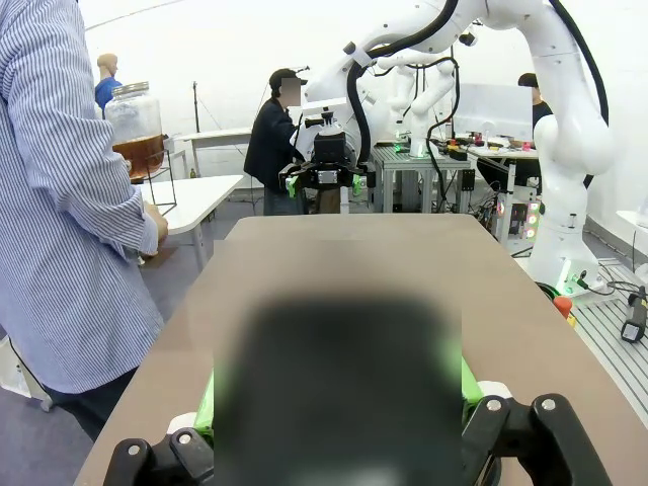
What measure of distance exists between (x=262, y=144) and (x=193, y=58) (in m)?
2.340

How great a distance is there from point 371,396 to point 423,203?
8.033ft

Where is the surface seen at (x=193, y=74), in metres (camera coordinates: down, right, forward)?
(-2.051, -1.513, 3.411)

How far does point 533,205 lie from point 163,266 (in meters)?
2.893

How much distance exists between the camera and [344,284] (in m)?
0.586

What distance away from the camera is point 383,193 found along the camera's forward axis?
250.4 cm

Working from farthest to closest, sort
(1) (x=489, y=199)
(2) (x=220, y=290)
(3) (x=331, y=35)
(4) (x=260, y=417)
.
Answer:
(3) (x=331, y=35), (1) (x=489, y=199), (2) (x=220, y=290), (4) (x=260, y=417)

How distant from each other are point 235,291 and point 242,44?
3676mm

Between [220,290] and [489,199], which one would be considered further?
[489,199]

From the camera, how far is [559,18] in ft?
1.591

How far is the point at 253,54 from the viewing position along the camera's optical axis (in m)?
3.342

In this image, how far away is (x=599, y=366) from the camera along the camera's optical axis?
38.0cm

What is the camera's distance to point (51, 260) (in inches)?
14.72

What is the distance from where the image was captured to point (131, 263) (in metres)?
0.506

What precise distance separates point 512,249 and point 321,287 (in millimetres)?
2248

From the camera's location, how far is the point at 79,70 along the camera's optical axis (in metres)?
0.326

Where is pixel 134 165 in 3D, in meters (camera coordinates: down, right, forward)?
(-0.254, -0.519, 0.833)

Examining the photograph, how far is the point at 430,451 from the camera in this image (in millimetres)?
74

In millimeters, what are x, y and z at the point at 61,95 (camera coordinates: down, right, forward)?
(-190, -308, 300)

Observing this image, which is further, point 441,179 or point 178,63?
point 178,63

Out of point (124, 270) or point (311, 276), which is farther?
point (311, 276)

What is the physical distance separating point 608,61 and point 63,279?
3.825 meters

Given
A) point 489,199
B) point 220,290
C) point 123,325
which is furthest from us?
point 489,199
